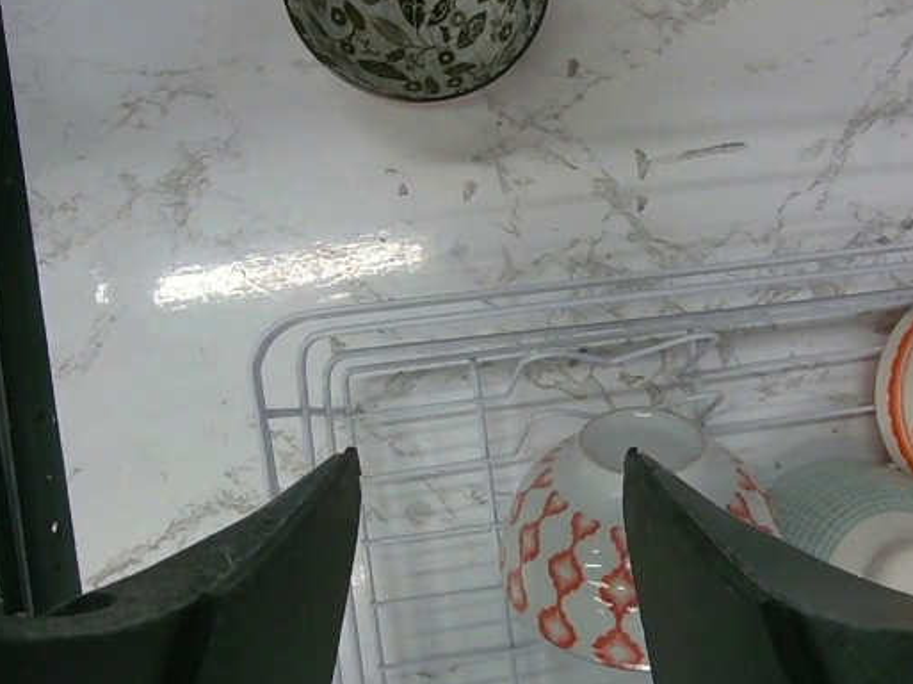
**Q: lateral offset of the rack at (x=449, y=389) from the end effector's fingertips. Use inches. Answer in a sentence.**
Taken left-right from the claw, the rack is located 0.9 in to the left.

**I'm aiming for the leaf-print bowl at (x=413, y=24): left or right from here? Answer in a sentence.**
To line up with the leaf-print bowl at (x=413, y=24), the gripper must shift left.

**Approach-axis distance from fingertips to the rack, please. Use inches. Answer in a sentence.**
The forward offset of the rack from the gripper's fingertips along the tool axis is 5.7 in.

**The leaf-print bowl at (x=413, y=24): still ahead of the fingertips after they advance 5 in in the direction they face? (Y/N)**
Y.

